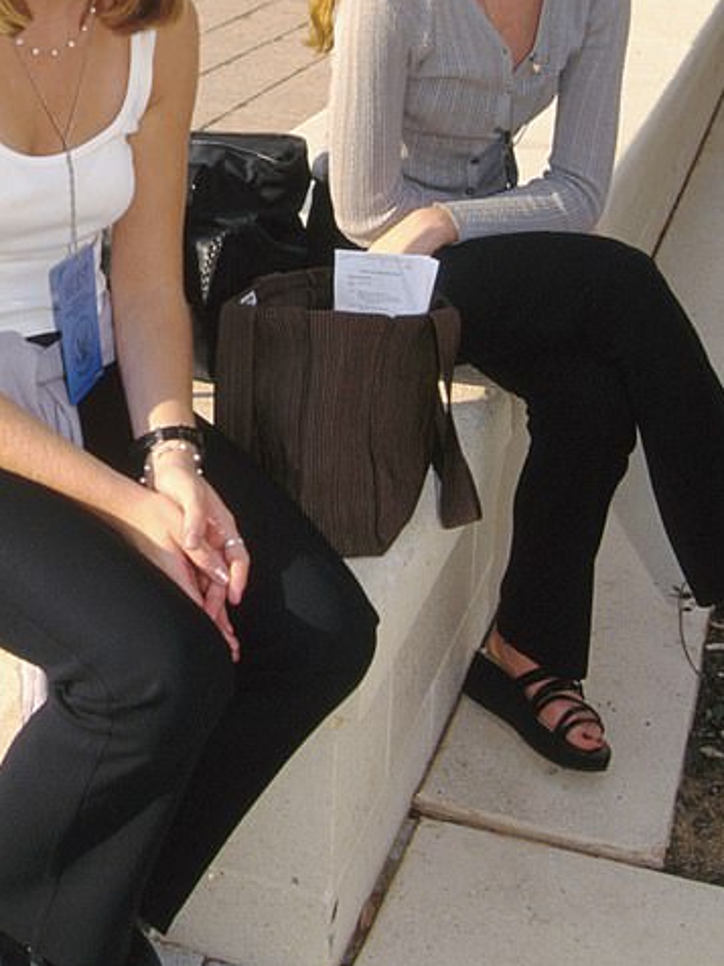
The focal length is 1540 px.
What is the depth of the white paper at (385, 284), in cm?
230.5
